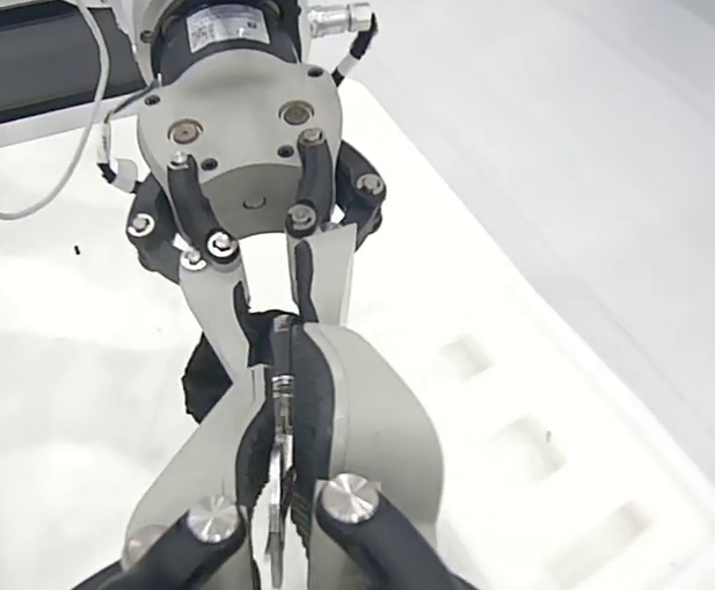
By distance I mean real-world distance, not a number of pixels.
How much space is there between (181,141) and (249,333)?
7.4 cm

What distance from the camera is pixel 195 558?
0.073 meters

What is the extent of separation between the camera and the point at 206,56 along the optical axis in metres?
0.205

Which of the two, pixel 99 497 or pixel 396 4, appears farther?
pixel 396 4

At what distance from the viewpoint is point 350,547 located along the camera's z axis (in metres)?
0.076

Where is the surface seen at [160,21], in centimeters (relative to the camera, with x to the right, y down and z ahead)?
(-7.9, -10.7, 22.3)

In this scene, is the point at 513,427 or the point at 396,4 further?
the point at 396,4

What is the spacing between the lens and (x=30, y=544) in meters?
0.359

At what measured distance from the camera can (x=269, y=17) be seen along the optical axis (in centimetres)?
22.2

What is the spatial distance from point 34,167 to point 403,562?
2.132ft

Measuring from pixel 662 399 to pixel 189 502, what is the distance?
4.550 feet

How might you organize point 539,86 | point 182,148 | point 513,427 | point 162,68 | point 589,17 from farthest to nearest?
point 589,17 > point 539,86 > point 513,427 > point 162,68 > point 182,148

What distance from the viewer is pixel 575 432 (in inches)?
17.74

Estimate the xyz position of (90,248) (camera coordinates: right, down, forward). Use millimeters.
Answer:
(-266, -45, 529)

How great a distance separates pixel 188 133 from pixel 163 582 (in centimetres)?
16.0

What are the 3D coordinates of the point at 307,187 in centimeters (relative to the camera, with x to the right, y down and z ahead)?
(-1.8, -3.4, 18.4)

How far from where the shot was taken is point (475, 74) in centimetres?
197.5

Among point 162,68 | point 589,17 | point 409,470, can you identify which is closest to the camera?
point 409,470

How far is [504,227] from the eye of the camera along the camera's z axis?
1.533 m

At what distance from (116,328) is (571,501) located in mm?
406

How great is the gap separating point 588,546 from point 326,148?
0.356 m

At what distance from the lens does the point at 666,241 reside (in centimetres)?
159.2

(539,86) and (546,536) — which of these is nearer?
(546,536)
